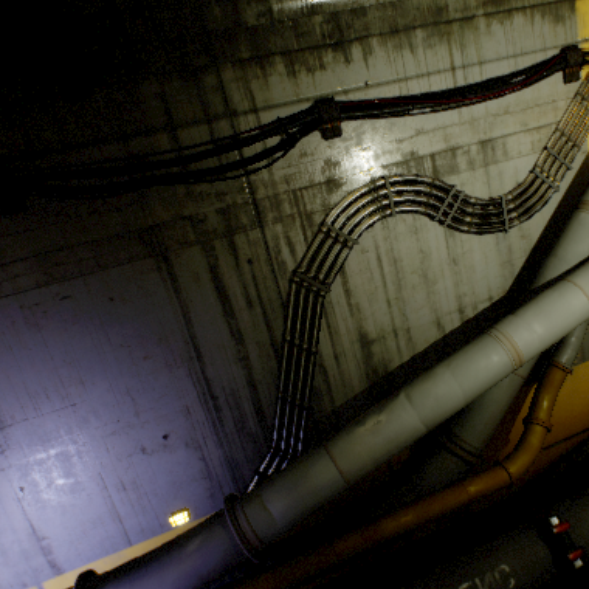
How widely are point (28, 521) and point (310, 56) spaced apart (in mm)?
5421

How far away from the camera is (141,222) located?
16.1ft

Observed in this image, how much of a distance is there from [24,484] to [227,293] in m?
2.70

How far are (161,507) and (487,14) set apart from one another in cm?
640

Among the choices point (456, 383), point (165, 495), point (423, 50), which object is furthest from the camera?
point (165, 495)

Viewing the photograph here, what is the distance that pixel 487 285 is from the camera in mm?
5836

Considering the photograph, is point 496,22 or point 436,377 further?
point 496,22

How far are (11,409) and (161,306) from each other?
1673 mm

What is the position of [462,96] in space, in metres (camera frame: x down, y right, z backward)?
(-2.16, 1.84, -5.17)

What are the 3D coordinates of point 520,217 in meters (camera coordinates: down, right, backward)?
(-0.92, 2.71, -5.64)

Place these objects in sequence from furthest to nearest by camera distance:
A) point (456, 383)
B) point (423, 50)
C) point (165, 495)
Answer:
point (165, 495), point (423, 50), point (456, 383)

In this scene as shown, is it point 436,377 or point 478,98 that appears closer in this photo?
point 436,377

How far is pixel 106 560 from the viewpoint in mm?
5628

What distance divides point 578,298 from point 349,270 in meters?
2.39

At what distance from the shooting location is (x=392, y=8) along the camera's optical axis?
490 centimetres

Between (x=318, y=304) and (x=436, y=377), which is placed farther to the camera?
(x=318, y=304)

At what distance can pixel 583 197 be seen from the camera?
17.4ft

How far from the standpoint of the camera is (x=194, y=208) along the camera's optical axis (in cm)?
498

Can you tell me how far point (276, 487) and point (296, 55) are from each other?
162 inches

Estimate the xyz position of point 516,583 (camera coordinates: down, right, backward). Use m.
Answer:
(3.18, 2.46, -5.30)

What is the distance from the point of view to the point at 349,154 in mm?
5151

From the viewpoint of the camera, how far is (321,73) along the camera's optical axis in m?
4.92

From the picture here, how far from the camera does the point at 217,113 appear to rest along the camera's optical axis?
15.8 ft
